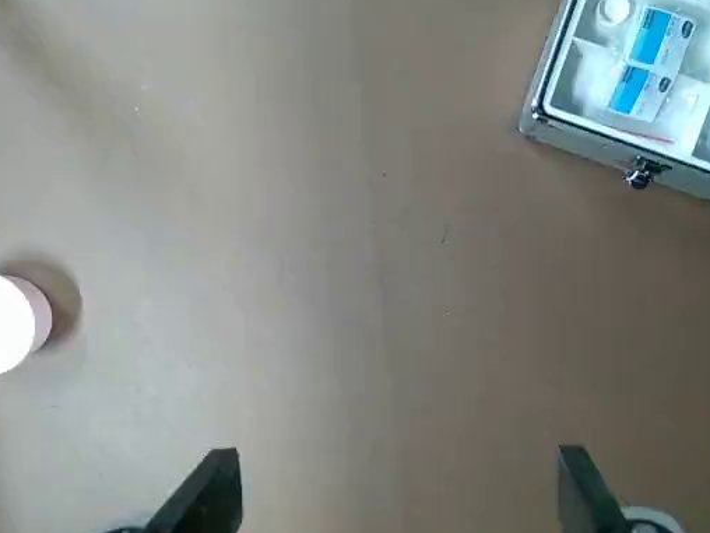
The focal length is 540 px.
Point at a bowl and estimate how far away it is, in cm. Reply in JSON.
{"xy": [13, 321], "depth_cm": 61.9}
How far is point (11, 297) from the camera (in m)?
0.62
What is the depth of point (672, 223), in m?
0.61
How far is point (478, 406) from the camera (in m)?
0.64
